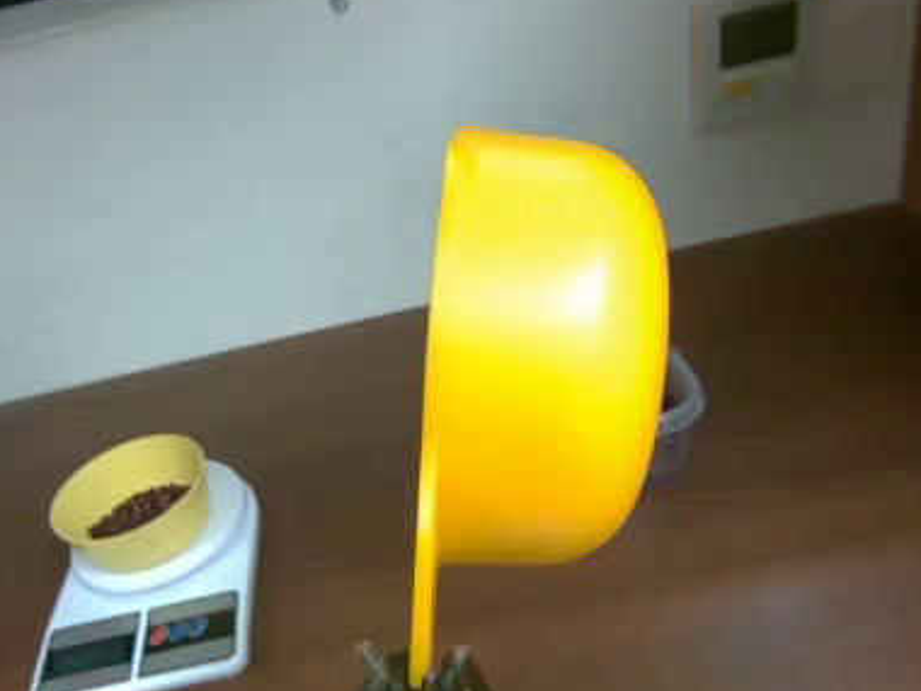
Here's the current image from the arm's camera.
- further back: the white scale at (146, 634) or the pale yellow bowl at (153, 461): pale yellow bowl
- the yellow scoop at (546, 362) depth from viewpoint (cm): 9.5
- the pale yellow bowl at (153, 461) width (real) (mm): 113
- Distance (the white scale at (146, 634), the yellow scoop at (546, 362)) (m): 0.537
